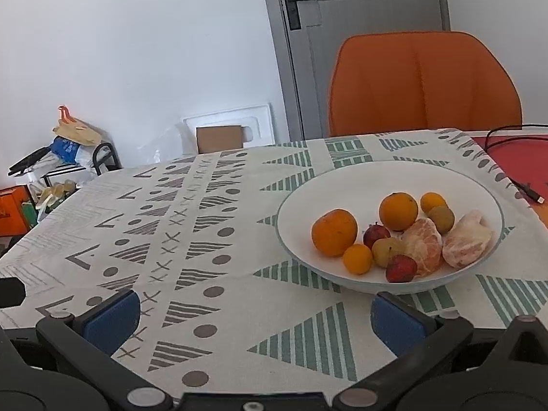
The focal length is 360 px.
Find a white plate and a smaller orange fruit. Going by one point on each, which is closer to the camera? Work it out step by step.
White plate: pixel (357, 189), depth ≈ 37.7 cm
Smaller orange fruit: pixel (357, 259), depth ≈ 27.7 cm
Compare the depths: 27.7 < 37.7
Answer: smaller orange fruit
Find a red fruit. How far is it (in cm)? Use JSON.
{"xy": [403, 268], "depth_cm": 24.9}
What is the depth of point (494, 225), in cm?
25.3
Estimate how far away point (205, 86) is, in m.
1.756
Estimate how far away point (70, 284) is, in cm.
35.5
